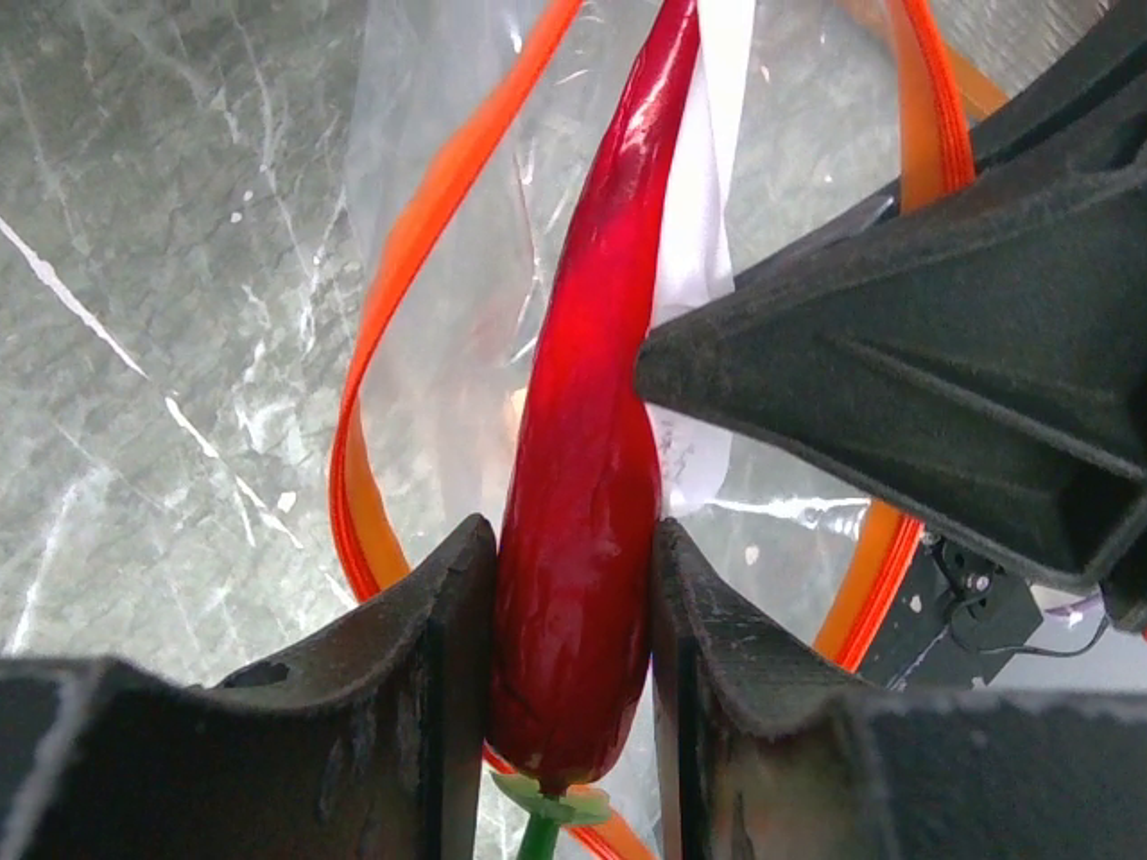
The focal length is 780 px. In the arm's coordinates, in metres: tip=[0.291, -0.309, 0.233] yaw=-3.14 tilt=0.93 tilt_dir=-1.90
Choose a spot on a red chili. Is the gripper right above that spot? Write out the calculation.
Red chili: at (581, 506)
Where the gripper would land: (399, 459)
Offset right in the image ≈ -0.007 m, ignoring height (the point only appears right of the landing spot because of the viewpoint)
Offset up in the image ≈ 0.007 m, ignoring height (the point only appears below the landing spot because of the viewpoint)
Image right, in the arm's axes = (cos(yaw), sin(yaw)) = (cos(-3.14), sin(-3.14)) = (-1.000, -0.002)
Image up, in the arm's axes = (-sin(yaw), cos(yaw)) = (0.002, -1.000)
Move = offset right × image right + offset up × image up = -0.007 × (-1.000, -0.002) + 0.007 × (0.002, -1.000) = (0.007, -0.007) m
New position = tip + move = (0.291, -0.309) + (0.007, -0.007) = (0.298, -0.316) m
Distance to move = √(0.007² + (-0.007)²) = 0.010 m
Lined up (within 0.02 m)? 0.010 < 0.02, so yes
